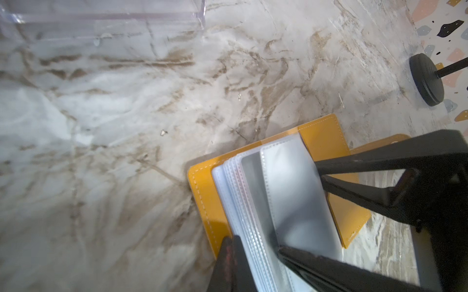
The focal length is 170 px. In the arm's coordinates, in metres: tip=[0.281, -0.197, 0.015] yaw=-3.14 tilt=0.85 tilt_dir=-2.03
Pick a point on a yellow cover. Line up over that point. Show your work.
Yellow cover: at (320, 133)
Where the gripper would land: (223, 246)
Offset right in the picture ≈ 0.087 m
Offset up in the picture ≈ 0.079 m
Picture right, in the arm's axes = (cos(yaw), sin(yaw)) = (cos(-3.14), sin(-3.14)) = (-1.000, -0.002)
Picture up, in the arm's axes = (-sin(yaw), cos(yaw)) = (0.002, -1.000)
Move = offset right × picture right + offset up × picture up = 0.087 × (-1.000, -0.002) + 0.079 × (0.002, -1.000) = (-0.087, -0.079) m
New position = tip + move = (0.281, -0.197) + (-0.087, -0.079) = (0.194, -0.276) m
Length of the move = √((-0.087)² + (-0.079)²) = 0.118 m
Lined up already (within 0.02 m)? 0.118 ≥ 0.02, so no
